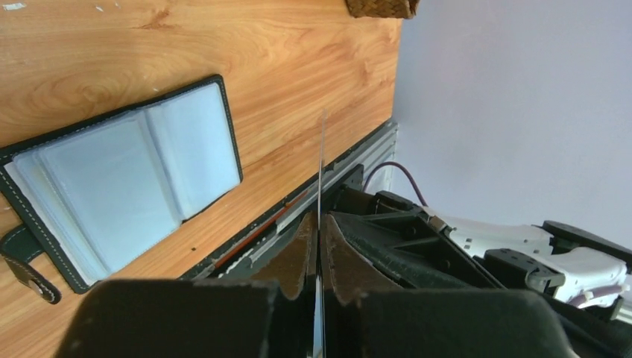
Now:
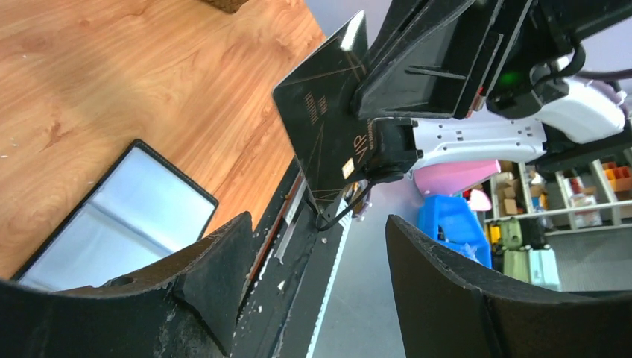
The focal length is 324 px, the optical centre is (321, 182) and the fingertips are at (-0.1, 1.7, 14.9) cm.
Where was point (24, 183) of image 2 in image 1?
[99, 49]
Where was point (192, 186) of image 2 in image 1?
[235, 149]
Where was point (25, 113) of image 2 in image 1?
out of view
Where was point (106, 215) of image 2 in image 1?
[150, 134]
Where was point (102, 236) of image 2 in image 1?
[135, 153]
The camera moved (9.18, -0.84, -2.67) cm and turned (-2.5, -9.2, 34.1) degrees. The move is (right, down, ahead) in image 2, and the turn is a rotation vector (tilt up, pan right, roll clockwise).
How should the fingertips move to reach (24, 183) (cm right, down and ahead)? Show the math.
Match in image 1: (99, 49)
Lens distortion: small
With the camera's turn undone = (99, 49) rotated by (2.5, 9.2, -34.1) degrees = (129, 168)
Shift in x = 129 - 24 = 105 px
Pixels from centre = 129 - 321 = -192 px
Depth = (focal length · move right - pixels from centre · move ahead) / shift = (324 · 9.18 - (-192) · (-2.67)) / 105 = (2974.32 - 512.64) / 105 = 2461.68 / 105 = 23.4 cm
Right of the camera ≈ -21.8 cm
Down from the camera ≈ 0.1 cm
From the fingertips = (right, down, depth) - fingertips = (-21.8, 0.1, 23.4) - (-0.1, 1.7, 14.9) = (-21.7, -1.6, 8.5) cm
If I closed now, would that point be between the fingertips? no
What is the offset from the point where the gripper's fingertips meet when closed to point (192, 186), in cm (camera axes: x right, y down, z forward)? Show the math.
Match in image 1: (235, 149)
Lens distortion: small
With the camera's turn undone = (235, 149) rotated by (2.5, 9.2, -34.1) degrees = (278, 174)
Shift in x = 278 - 192 = 86 px
Pixels from centre = 278 - 321 = -43 px
Depth = (focal length · move right - pixels from centre · move ahead) / shift = (324 · 9.18 - (-43) · (-2.67)) / 86 = (2974.32 - 114.81) / 86 = 2859.51 / 86 = 33.3 cm
Right of the camera = (x - centre x) · depth / focal length = (192 - 321) · 33.3 / 324 = -13.3 cm
Down from the camera = (y - centre y) · depth / focal length = (186 - 182) · 33.3 / 324 = 0.4 cm
From the fingertips = (right, down, depth) - fingertips = (-13.3, 0.4, 33.3) - (-0.1, 1.7, 14.9) = (-13.2, -1.3, 18.4) cm
If I closed now, would that point be between the fingertips? no
